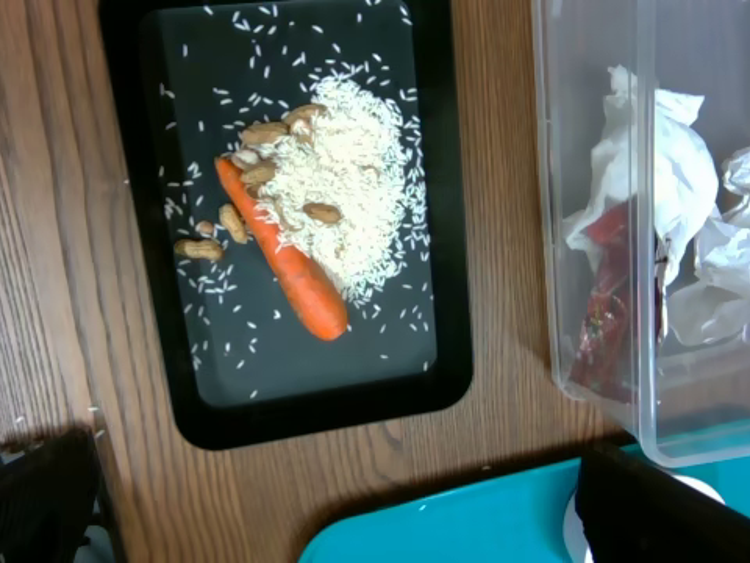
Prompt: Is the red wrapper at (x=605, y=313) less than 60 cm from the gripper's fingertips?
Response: yep

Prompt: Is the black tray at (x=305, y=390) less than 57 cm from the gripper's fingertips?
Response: yep

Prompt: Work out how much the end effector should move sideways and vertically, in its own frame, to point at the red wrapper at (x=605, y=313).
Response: 16.9 cm right, 8.7 cm down

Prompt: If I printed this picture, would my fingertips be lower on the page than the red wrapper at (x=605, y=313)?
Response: yep

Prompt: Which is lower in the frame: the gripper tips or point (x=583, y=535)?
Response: point (x=583, y=535)

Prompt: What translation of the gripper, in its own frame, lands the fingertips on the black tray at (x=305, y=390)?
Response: 2.3 cm left, 14.5 cm down, 20.7 cm forward

